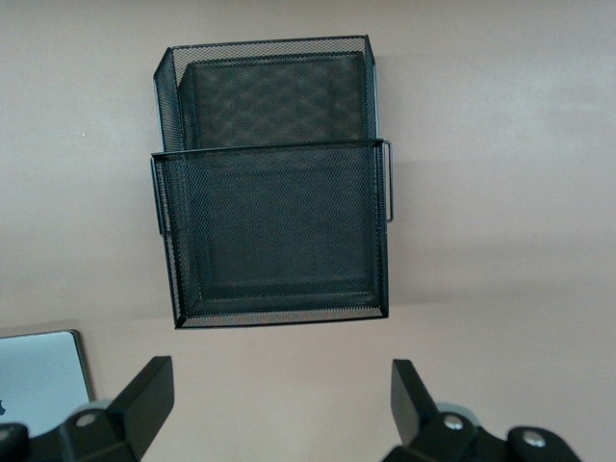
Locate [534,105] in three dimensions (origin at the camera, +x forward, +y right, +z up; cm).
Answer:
(52.8, 32.1, 18.2)

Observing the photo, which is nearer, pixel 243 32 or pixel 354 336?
pixel 243 32

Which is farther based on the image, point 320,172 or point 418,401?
point 320,172

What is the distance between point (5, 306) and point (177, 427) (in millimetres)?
334

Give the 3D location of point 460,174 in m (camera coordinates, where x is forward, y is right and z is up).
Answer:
(0.544, 0.220, 0.085)

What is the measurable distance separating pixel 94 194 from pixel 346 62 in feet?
1.366

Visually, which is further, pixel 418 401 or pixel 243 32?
pixel 243 32

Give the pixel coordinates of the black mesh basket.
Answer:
(274, 231)

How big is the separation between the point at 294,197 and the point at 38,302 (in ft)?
1.426

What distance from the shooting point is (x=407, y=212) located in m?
0.554

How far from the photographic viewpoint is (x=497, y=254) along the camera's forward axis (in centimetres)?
56.2

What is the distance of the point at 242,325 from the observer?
423 millimetres

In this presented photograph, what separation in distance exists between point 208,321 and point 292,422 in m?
0.288

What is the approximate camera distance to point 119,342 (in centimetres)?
58.9

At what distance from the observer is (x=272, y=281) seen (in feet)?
1.840

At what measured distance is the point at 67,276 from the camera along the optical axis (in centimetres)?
57.2

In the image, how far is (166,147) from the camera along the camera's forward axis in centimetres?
43.9

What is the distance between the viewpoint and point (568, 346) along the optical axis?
1.919 ft
